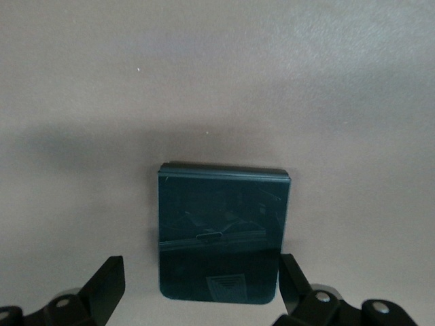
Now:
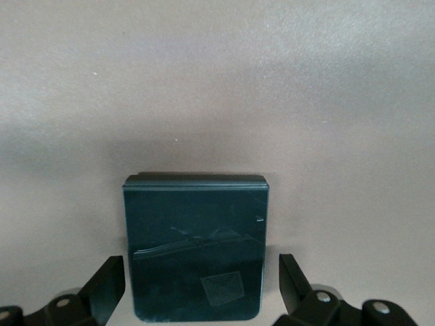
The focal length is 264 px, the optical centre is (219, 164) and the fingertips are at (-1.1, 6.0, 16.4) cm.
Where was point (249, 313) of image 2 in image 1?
[265, 297]
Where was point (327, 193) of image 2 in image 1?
[345, 190]
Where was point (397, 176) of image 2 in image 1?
[413, 177]
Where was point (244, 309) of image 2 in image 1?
[260, 293]
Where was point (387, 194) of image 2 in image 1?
[403, 194]
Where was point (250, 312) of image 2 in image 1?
[266, 297]
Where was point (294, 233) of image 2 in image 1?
[311, 226]
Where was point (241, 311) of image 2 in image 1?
[257, 295]
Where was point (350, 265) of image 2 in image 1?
[363, 260]
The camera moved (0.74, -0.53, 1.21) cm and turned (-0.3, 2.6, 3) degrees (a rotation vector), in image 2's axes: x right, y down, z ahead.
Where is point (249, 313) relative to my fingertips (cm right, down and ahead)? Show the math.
In image 1: (265, 297)
Lens distortion: small
With the camera's turn undone = (265, 297) rotated by (0.3, -2.6, -3) degrees = (259, 292)
Shift in y = 292 − 313 = -21 px
Pixels from centre = 292 − 164 = 128 px
Depth = (focal length × move down − pixels from centre × move ahead) / shift = (264 × (-0.53) − 128 × 1.21) / (-21) = (-139.92 − 154.88) / (-21) = -294.8 / (-21) = 14.0 cm
Right of the camera = (x − centre x) × depth / focal length = (249 − 219) × 14.0 / 264 = 1.6 cm
Down from the camera = (y − centre y) × depth / focal length = (313 − 164) × 14.0 / 264 = 7.9 cm
From the fingertips = (right, down, depth) − fingertips = (1.6, 7.9, 14.0) − (-1.1, 6.0, 16.4) = (2.7, 1.9, -2.4) cm
Between the fingers? maybe
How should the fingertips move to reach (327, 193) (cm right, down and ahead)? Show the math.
In image 1: (345, 190)
Lens distortion: small
With the camera's turn undone = (345, 190) rotated by (0.3, -2.6, -3) degrees = (332, 182)
Shift in y = 182 − 193 = -11 px
Pixels from centre = 182 − 164 = 18 px
Depth = (focal length × move down − pixels from centre × move ahead) / shift = (264 × (-0.53) − 18 × 1.21) / (-11) = (-139.92 − 21.78) / (-11) = -161.7 / (-11) = 14.7 cm
Right of the camera = (x − centre x) × depth / focal length = (327 − 219) × 14.7 / 264 = 6.0 cm
Down from the camera = (y − centre y) × depth / focal length = (193 − 164) × 14.7 / 264 = 1.6 cm
From the fingertips = (right, down, depth) − fingertips = (6.0, 1.6, 14.7) − (-1.1, 6.0, 16.4) = (7.1, -4.4, -1.7) cm
Between the fingers? no
